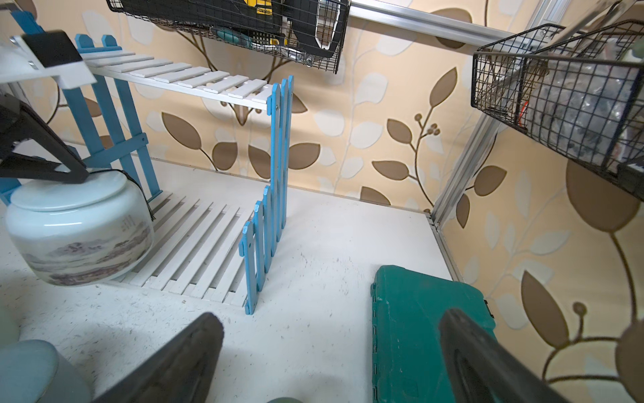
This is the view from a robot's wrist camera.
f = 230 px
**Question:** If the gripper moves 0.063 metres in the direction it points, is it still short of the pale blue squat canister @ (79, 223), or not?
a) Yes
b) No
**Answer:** a

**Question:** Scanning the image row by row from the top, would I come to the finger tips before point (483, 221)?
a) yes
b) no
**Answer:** b

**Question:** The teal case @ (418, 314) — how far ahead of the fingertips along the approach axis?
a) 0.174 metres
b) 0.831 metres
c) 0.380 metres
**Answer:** a

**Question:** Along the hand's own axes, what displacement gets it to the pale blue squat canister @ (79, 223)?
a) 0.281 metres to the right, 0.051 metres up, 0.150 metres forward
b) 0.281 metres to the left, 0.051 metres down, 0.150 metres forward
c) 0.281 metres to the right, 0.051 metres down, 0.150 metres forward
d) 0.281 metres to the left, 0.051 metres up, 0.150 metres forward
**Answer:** b

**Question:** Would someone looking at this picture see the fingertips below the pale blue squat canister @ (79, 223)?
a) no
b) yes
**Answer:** b

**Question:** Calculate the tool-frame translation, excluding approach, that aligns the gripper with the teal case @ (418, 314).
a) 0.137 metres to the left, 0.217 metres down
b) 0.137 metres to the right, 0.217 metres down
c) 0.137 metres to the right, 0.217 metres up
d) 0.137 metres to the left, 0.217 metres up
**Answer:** b

